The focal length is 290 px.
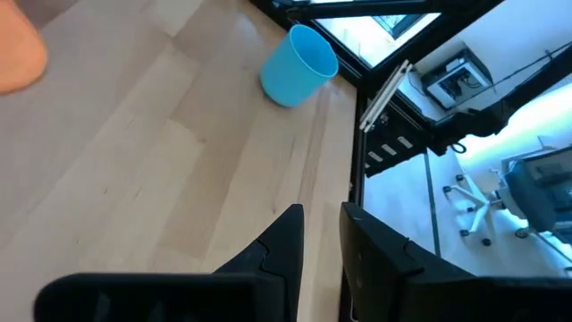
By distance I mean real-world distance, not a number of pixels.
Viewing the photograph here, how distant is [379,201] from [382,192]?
0.295 feet

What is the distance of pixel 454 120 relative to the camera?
0.668 meters

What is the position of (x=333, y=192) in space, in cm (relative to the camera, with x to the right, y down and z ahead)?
(6.9, 4.4, 44.2)

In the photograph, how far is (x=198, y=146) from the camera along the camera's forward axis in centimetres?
33.4

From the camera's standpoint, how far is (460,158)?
9.884ft

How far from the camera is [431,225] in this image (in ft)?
6.850

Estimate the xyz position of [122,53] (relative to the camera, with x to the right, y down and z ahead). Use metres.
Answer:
(-0.186, -0.124, 0.323)

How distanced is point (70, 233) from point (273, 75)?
294mm

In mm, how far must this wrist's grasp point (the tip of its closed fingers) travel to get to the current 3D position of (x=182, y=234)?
215

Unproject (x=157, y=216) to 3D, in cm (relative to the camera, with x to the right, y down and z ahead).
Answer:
(-12.6, 5.0, 27.8)

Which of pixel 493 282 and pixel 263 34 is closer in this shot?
pixel 493 282

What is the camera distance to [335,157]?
18.85 inches

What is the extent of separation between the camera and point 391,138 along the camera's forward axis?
2.258 feet

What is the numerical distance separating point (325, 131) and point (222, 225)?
0.254m

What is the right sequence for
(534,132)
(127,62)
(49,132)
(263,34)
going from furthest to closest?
(534,132), (263,34), (127,62), (49,132)

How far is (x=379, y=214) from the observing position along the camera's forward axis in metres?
1.763

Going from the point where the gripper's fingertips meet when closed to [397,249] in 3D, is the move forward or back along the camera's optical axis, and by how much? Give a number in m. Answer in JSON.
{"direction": "back", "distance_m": 0.043}

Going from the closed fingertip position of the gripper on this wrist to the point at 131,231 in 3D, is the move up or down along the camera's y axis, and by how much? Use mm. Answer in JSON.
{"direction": "down", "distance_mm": 42}

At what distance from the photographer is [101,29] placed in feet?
1.043

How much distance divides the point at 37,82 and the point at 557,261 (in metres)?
4.658

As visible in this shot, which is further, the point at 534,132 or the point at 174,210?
the point at 534,132

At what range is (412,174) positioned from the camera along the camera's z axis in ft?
7.332

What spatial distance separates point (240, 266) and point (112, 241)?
241mm

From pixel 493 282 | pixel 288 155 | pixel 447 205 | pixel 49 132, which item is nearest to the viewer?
pixel 493 282

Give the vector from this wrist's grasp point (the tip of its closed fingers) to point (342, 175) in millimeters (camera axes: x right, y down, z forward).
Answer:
(78, 0, 361)

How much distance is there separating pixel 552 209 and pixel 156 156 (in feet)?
9.997

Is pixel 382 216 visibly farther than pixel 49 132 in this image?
Yes
